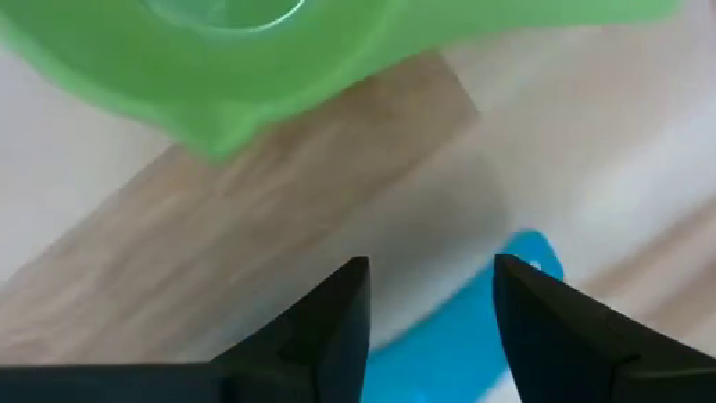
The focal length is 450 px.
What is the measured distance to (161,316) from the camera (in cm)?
13.9

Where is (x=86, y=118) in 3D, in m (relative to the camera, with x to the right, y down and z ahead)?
(-0.067, -0.021, 0.116)

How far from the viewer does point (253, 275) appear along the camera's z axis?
138 millimetres

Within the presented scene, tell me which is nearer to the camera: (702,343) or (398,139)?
(398,139)

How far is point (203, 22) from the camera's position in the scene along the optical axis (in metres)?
0.107

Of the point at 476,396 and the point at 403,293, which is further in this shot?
the point at 403,293

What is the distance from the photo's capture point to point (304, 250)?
13.8 cm

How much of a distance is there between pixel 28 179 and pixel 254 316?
7.0 centimetres

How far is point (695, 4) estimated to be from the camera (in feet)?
0.413

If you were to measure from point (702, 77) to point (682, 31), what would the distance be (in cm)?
1.8

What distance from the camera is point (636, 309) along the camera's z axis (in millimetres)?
166

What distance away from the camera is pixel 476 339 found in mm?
120

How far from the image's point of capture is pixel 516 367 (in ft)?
0.291

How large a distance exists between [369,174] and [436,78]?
1.30 inches

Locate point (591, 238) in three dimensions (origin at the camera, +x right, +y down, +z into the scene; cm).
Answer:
(8.2, 1.3, 15.1)

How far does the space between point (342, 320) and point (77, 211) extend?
9.1cm

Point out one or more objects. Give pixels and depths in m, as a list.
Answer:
- green cup [219,27]: 0.108 m

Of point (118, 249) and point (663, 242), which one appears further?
point (663, 242)
